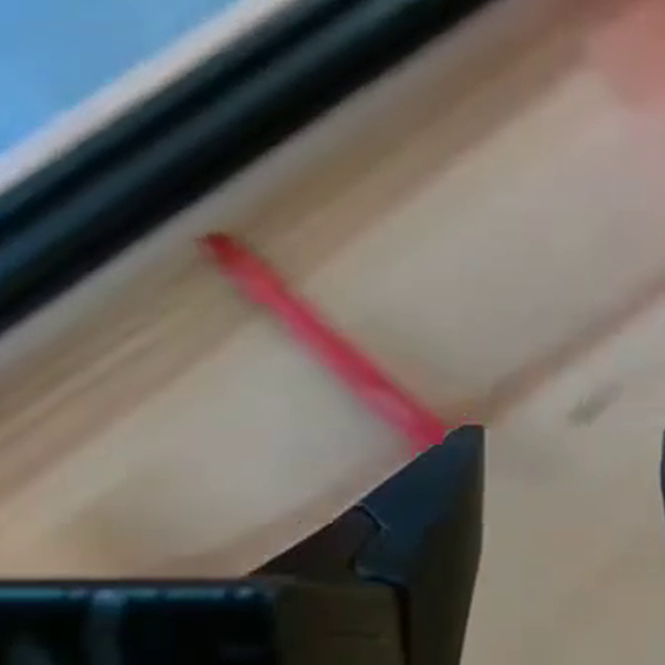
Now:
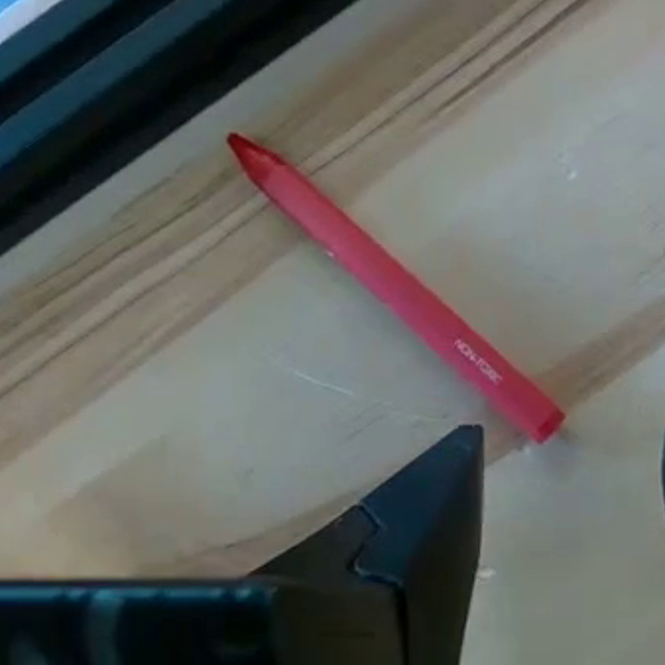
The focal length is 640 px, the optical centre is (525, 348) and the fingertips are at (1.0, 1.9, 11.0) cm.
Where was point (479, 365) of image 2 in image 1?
[395, 407]
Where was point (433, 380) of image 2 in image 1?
[356, 421]
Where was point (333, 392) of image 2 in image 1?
[284, 431]
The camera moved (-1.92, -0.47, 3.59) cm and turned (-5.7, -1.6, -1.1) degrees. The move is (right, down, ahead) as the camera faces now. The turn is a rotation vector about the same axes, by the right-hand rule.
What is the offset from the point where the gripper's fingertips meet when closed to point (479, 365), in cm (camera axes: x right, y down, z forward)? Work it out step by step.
Match in image 1: (395, 407)
Lens distortion: small
Without the rotation = (395, 407) rotated by (5.7, 1.6, 1.1) degrees = (414, 341)
Parallax in x = 414 − 479 = -65 px
Pixels from centre = 414 − 525 = -111 px
Depth = (focal length × move right − pixels from centre × move ahead) / parallax = (640 × (-1.92) − (-111) × 3.59) / (-65) = (-1228.8 − (-398.49)) / (-65) = -830.31 / (-65) = 12.8 cm
Right of the camera = (x − centre x) × depth / focal length = (479 − 525) × 12.8 / 640 = -0.9 cm
Down from the camera = (y − centre y) × depth / focal length = (365 − 348) × 12.8 / 640 = 0.3 cm
From the fingertips = (right, down, depth) − fingertips = (-0.9, 0.3, 12.8) − (1.0, 1.9, 11.0) = (-1.9, -1.6, 1.8) cm
Between the fingers? no
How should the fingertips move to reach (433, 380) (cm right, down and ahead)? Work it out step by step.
Match in image 1: (356, 421)
Lens distortion: small
Without the rotation = (356, 421) rotated by (5.7, 1.6, 1.1) degrees = (375, 354)
Parallax in x = 375 − 433 = -58 px
Pixels from centre = 375 − 525 = -150 px
Depth = (focal length × move right − pixels from centre × move ahead) / parallax = (640 × (-1.92) − (-150) × 3.59) / (-58) = (-1228.8 − (-538.5)) / (-58) = -690.3 / (-58) = 11.9 cm
Right of the camera = (x − centre x) × depth / focal length = (433 − 525) × 11.9 / 640 = -1.7 cm
Down from the camera = (y − centre y) × depth / focal length = (380 − 348) × 11.9 / 640 = 0.6 cm
From the fingertips = (right, down, depth) − fingertips = (-1.7, 0.6, 11.9) − (1.0, 1.9, 11.0) = (-2.7, -1.3, 0.9) cm
Between the fingers? maybe
